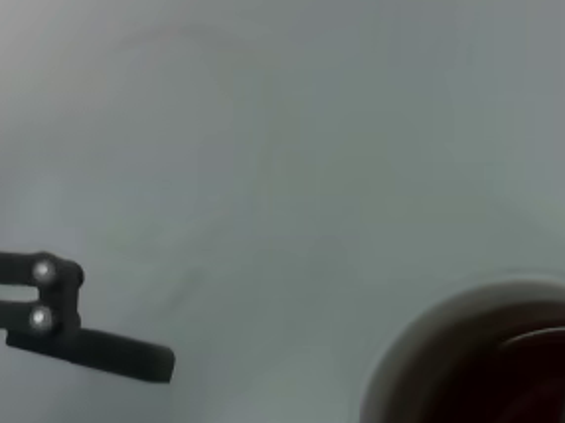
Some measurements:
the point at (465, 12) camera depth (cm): 39
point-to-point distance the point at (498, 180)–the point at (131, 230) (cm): 12
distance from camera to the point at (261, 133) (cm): 40
